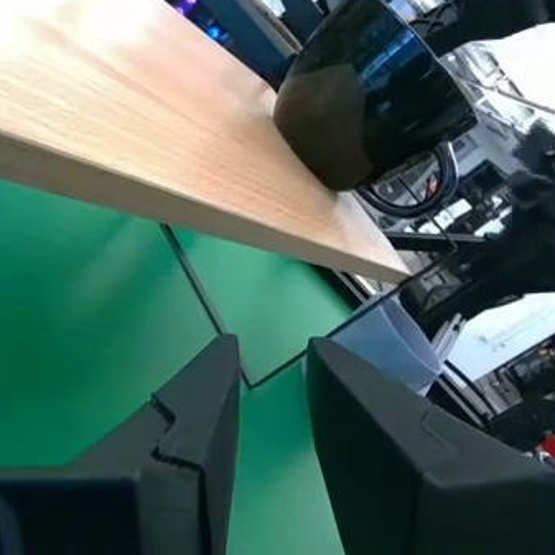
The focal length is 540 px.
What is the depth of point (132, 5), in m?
0.243
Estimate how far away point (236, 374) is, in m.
0.087
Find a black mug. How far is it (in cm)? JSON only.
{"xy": [374, 106], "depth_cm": 29.4}
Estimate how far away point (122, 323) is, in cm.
33.4
